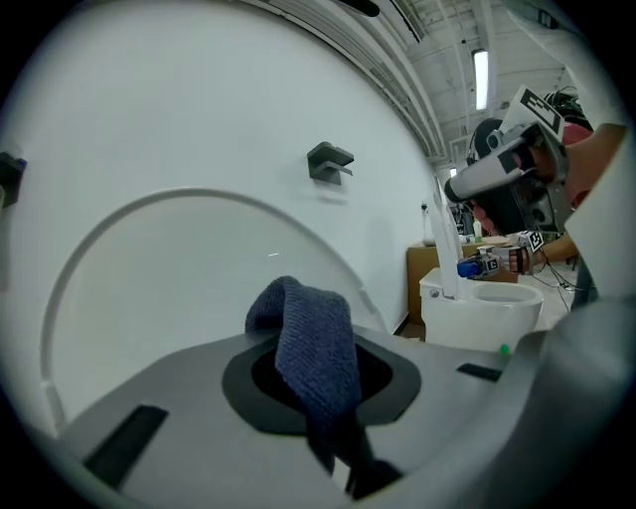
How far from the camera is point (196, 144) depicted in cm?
26.5

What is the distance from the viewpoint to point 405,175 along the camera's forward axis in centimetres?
132.4

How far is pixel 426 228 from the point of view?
1.704 metres

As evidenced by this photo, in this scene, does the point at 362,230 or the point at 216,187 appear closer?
the point at 216,187

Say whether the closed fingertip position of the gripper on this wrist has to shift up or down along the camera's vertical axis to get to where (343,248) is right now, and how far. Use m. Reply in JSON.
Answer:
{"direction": "up", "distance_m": 0.068}

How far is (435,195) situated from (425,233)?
45.96 inches

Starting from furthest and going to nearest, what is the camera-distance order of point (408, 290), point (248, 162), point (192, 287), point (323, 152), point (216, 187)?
point (408, 290) > point (323, 152) > point (248, 162) > point (216, 187) > point (192, 287)

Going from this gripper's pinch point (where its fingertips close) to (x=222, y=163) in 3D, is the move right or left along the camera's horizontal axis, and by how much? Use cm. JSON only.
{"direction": "left", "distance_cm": 25.4}

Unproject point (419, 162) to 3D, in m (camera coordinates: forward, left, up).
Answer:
(2.077, -1.754, 1.541)

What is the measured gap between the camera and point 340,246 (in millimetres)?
588

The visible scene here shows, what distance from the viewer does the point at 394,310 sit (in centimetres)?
92.4

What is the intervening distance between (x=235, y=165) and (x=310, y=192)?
0.841 feet

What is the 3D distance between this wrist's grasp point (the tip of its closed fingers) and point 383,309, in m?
0.851

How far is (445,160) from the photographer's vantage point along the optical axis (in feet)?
10.119

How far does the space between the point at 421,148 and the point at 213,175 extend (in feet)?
13.482

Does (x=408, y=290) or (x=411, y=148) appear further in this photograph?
(x=411, y=148)

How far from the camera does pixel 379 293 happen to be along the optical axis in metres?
0.786

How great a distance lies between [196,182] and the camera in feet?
0.905

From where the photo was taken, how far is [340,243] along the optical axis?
23.18 inches

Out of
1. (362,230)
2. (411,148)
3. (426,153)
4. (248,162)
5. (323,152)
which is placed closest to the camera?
(248,162)

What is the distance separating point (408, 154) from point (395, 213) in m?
1.325

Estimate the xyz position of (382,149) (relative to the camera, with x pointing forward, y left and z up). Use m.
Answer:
(0.981, -0.494, 0.791)

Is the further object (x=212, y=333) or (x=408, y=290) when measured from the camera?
(x=408, y=290)

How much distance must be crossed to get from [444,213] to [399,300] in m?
0.676

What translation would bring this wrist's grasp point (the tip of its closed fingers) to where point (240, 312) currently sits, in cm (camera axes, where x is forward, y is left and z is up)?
(22.4, 20.0, -9.9)

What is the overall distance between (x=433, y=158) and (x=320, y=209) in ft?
14.974

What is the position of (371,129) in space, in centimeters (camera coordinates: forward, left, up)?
(90.4, -39.4, 91.1)
